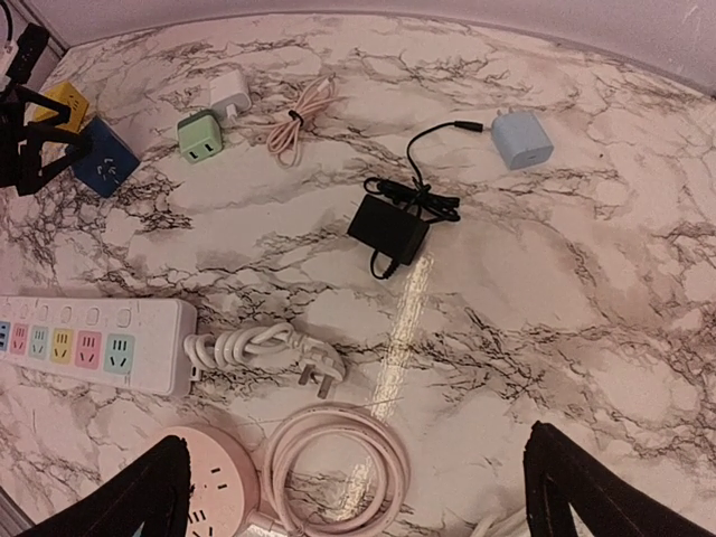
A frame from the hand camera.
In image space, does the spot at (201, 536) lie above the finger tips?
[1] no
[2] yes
[1] no
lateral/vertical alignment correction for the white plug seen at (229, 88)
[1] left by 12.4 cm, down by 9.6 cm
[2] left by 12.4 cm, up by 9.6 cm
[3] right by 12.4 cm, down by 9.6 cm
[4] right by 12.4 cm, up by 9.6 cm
[2] left by 12.4 cm, up by 9.6 cm
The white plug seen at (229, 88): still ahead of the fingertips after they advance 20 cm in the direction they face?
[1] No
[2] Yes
[2] Yes
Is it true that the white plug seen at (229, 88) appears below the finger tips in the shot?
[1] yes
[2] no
[2] no
